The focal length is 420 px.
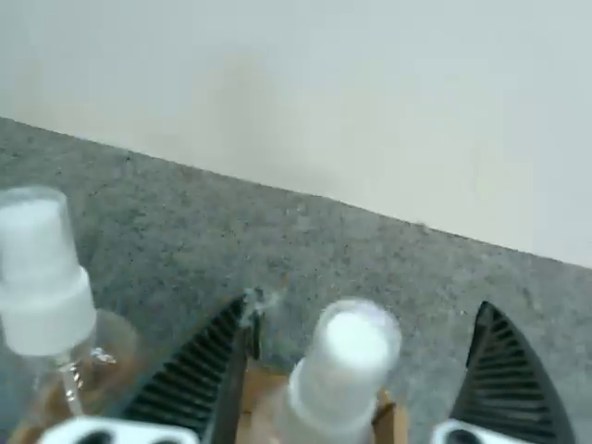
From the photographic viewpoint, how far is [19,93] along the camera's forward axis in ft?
1.089

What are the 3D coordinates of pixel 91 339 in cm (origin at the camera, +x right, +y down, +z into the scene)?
(-6.5, 3.5, 12.6)

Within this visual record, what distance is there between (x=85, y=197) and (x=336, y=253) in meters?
0.182

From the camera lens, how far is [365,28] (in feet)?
0.772

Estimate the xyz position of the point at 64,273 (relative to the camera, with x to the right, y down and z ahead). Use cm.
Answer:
(-6.4, 1.3, 11.0)

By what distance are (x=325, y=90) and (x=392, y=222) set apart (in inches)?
4.22

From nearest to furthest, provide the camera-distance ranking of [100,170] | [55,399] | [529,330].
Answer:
1. [55,399]
2. [529,330]
3. [100,170]

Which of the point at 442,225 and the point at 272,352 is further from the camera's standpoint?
the point at 442,225

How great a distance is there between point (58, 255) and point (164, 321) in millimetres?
143

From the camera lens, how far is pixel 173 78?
28.7 centimetres

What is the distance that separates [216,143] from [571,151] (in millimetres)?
234

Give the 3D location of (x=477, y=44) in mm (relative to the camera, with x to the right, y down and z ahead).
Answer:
(92, -96, 225)

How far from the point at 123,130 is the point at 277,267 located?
0.169m

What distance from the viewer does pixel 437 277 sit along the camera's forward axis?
277 mm

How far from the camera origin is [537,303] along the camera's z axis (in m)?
0.271

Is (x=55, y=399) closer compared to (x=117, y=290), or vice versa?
(x=55, y=399)

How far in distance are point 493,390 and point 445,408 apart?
0.151 meters

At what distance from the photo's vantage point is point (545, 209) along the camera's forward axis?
0.277m

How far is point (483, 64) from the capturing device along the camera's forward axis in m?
0.231

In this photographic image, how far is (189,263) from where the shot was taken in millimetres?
268

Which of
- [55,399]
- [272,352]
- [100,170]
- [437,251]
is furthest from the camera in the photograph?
[100,170]

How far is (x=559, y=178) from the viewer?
0.859 ft
